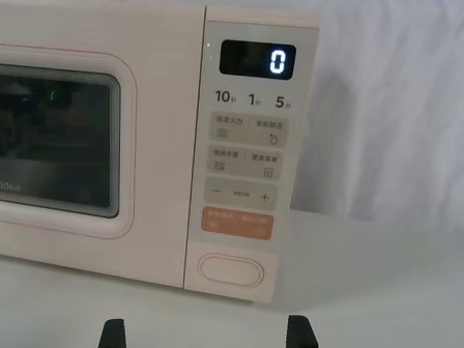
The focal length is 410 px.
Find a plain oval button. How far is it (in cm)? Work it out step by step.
Location: (229, 268)
Opposite edges: (198, 266), (263, 275)
Span in pixels = √((263 - 198)² + (275 - 266)²) = 66 px
True span ≈ 5.7 cm
Depth = focal length · true span / span in pixels = 410 · 5.7 / 66 = 35.4 cm
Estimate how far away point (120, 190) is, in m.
0.352
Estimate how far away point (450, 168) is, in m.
0.602
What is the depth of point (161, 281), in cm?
37.6
